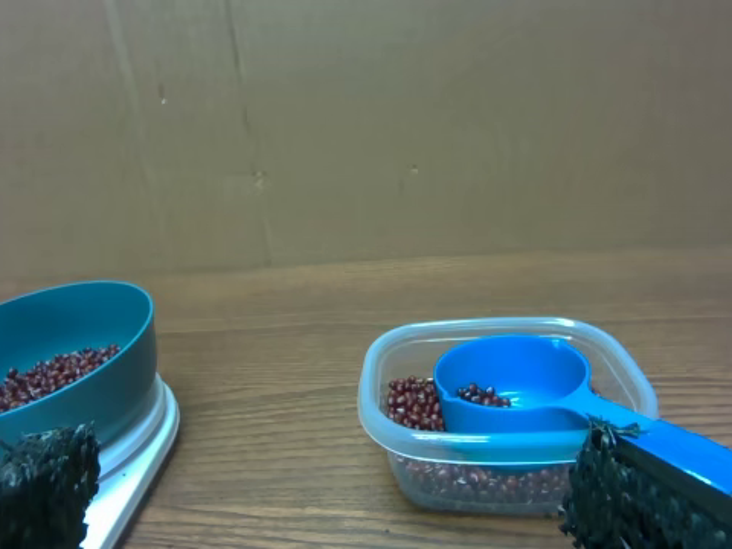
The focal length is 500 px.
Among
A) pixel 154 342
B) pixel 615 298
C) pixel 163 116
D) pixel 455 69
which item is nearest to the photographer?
pixel 154 342

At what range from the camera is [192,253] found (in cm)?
65.7

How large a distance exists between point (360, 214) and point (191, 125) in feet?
0.763

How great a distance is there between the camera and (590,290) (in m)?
0.522

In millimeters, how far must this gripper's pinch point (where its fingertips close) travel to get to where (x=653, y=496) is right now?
52

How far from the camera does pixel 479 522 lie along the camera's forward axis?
0.289m

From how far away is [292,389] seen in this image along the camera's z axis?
0.414m

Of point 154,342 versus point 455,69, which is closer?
point 154,342

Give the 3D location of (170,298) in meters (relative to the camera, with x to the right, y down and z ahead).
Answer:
(-0.241, 0.029, 0.595)

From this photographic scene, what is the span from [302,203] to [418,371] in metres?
0.332

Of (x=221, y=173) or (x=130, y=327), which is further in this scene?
(x=221, y=173)

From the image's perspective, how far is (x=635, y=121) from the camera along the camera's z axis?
556 millimetres

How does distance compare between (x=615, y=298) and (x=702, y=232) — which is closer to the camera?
(x=615, y=298)

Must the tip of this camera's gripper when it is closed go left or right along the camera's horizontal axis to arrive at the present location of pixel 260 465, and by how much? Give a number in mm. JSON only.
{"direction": "left", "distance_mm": 69}

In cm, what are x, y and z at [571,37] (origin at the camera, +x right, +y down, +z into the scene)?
(21.4, -24.9, 52.5)

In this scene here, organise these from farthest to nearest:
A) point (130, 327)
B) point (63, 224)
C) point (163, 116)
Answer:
1. point (63, 224)
2. point (163, 116)
3. point (130, 327)

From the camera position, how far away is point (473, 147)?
579mm

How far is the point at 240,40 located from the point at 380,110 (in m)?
0.176

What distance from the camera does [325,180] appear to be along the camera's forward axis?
1.989 ft

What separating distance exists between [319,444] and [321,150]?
361 mm

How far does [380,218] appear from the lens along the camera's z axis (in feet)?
2.038

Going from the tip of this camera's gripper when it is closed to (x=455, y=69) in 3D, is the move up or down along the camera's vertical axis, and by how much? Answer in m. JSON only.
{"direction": "up", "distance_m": 0.259}

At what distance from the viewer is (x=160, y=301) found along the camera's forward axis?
23.15 inches

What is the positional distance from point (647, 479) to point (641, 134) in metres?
0.581

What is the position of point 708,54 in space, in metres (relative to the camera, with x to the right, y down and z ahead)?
(0.353, -0.228, 0.524)

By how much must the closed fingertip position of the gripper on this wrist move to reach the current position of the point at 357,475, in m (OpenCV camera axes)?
(-0.001, 0.098, 0.233)

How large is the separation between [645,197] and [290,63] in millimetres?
439
